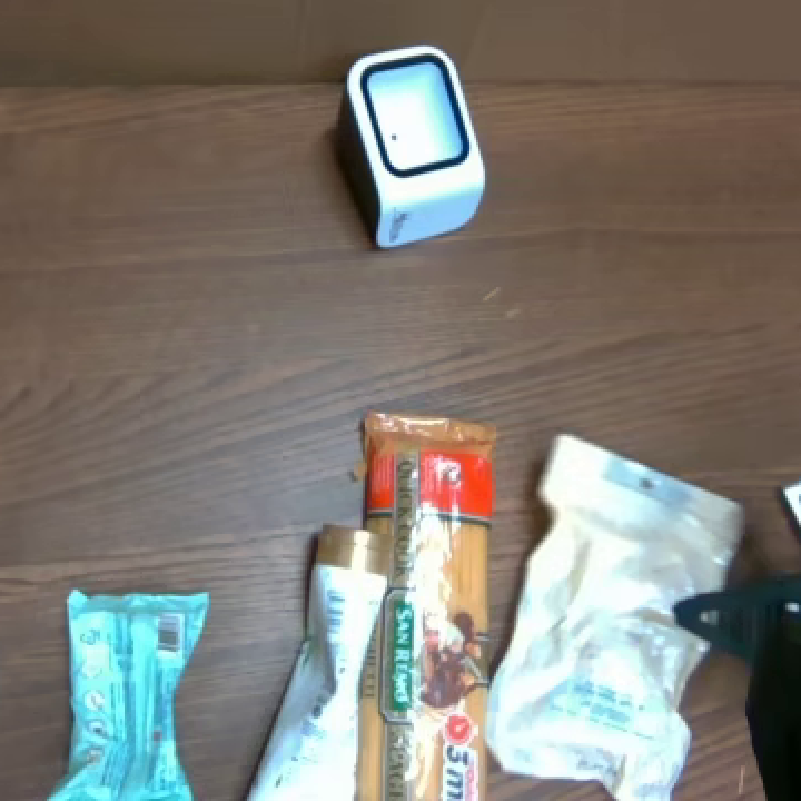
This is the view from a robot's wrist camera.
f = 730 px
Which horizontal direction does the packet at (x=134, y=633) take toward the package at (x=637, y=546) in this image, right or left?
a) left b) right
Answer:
b) right
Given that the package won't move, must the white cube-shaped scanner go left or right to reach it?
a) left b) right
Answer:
b) right
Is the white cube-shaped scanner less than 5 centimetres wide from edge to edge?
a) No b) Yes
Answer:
a) No
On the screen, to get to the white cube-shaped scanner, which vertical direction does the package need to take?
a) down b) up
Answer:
b) up
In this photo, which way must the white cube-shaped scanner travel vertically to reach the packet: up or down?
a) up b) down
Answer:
b) down
